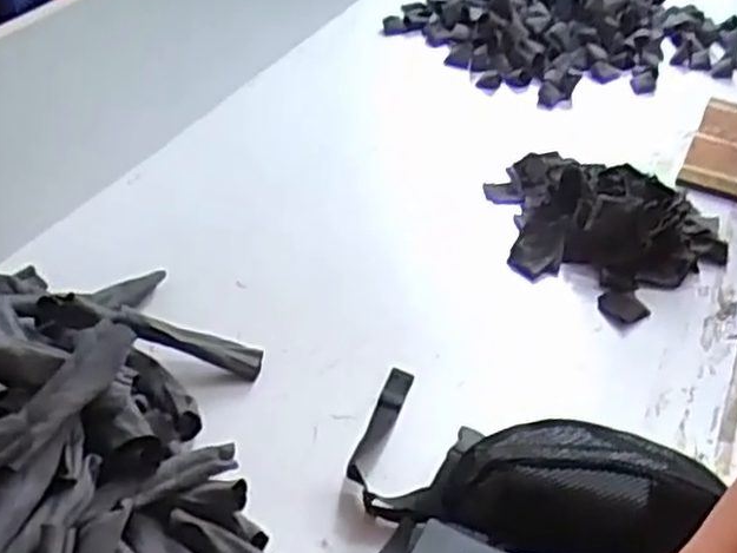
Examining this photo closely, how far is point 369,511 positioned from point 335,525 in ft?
0.110

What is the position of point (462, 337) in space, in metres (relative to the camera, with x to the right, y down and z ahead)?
(0.111, 0.072, 0.983)

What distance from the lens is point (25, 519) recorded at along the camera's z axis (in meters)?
0.637

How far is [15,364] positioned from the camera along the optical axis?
27.85 inches

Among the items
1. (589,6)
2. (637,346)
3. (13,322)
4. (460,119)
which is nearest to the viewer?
(13,322)

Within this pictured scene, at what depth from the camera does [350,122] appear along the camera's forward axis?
4.752 feet

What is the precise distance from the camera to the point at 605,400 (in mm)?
892

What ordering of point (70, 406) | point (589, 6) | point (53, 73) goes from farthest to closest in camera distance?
point (589, 6), point (53, 73), point (70, 406)

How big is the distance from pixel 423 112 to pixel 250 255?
15.64 inches

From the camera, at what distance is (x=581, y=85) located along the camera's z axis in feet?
4.679

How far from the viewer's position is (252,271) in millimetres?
1547

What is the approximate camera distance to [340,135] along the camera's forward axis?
1.453 meters

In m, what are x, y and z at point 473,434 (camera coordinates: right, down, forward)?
(0.104, 0.157, 0.833)

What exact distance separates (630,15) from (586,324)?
2.764 feet

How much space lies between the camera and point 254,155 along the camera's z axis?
1.424 metres

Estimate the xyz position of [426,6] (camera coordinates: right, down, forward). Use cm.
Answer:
(11.4, -52.8, 165.0)

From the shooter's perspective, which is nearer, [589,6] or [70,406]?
[70,406]

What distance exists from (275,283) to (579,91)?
24.67 inches

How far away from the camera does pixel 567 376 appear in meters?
0.924

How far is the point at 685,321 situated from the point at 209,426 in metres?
0.564

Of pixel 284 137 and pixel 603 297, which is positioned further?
pixel 284 137

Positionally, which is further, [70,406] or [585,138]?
[585,138]
